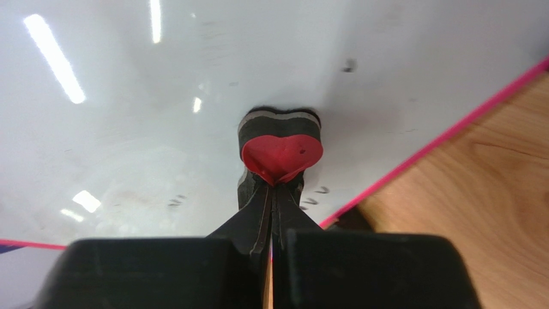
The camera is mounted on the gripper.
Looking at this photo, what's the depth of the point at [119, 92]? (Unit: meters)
0.131 metres.

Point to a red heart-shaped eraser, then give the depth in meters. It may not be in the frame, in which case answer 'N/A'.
[281, 154], 0.133 metres

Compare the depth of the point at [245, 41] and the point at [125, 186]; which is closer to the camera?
The point at [245, 41].

